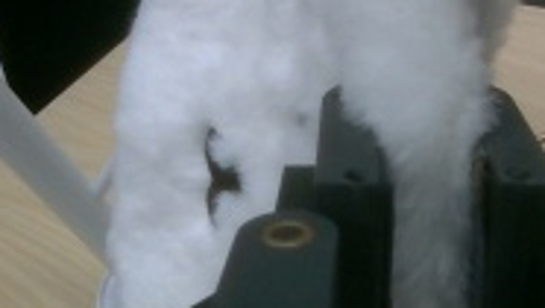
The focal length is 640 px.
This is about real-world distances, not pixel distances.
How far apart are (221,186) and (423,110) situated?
74 mm

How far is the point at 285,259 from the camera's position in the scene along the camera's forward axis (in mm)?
67

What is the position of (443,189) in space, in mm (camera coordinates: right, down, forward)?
(23, 5, 84)

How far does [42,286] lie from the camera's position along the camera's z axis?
0.397m

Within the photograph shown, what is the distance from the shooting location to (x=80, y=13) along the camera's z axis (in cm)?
108.7

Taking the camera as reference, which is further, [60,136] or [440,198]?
[60,136]

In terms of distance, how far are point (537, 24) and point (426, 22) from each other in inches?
13.76

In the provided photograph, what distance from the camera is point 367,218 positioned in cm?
7.6

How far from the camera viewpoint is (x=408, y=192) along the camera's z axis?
0.276 feet

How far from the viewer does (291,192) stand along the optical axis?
0.282 feet

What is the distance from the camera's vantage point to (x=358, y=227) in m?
0.077

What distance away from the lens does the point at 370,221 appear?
0.251 feet

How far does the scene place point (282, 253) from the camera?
0.069 metres

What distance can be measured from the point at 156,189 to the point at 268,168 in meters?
0.047

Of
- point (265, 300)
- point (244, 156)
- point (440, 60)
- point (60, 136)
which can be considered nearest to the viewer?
point (265, 300)

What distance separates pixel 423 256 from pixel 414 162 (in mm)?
12

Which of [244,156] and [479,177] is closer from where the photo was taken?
[479,177]

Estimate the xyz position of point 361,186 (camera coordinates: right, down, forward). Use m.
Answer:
(0.011, 0.004, 0.076)

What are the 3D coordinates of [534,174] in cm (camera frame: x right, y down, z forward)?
(3.2, 0.3, 7.5)

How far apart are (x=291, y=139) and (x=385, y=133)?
0.119 feet

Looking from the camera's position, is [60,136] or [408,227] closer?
[408,227]

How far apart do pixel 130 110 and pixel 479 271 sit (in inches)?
4.31

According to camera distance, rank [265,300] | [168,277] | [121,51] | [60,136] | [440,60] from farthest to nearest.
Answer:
[121,51] > [60,136] > [168,277] > [440,60] > [265,300]
